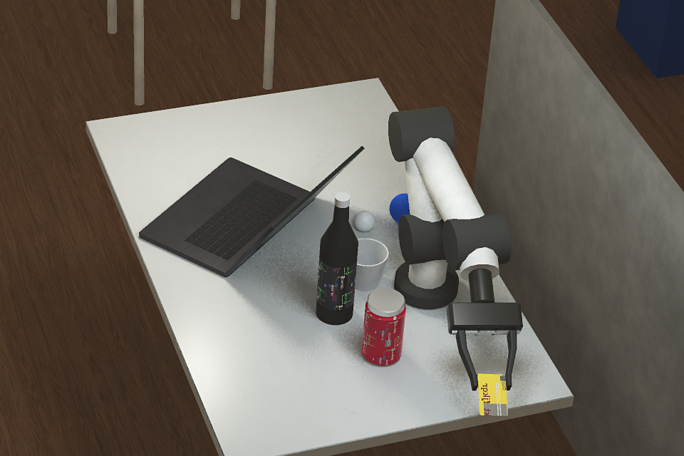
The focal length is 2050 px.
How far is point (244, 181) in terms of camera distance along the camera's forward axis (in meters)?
4.493

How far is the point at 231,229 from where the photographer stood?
4.356 m

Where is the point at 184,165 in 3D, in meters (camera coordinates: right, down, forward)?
(-0.349, -0.139, 4.546)

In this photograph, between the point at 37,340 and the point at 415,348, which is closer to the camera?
the point at 415,348

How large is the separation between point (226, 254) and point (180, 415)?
70.2cm

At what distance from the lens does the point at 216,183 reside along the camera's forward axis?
4.481 meters

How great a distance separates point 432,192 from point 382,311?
0.273 meters

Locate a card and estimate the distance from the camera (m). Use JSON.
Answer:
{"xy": [492, 395], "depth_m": 3.893}

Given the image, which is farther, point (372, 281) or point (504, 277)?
point (504, 277)

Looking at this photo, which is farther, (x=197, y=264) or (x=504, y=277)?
(x=504, y=277)

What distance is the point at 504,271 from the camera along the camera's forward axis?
200.17 inches

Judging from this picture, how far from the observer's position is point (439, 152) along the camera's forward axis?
161.00 inches

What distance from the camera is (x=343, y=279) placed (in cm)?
408.0

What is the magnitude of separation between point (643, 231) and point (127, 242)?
160.7cm

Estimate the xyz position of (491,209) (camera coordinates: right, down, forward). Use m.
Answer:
(0.372, -0.045, 5.099)

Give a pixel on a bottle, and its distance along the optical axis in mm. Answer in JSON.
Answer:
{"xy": [337, 266], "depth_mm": 4057}

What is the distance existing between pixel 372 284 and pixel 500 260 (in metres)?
0.323

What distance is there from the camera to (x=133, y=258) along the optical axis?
5.301 metres

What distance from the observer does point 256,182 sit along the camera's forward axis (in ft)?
14.736
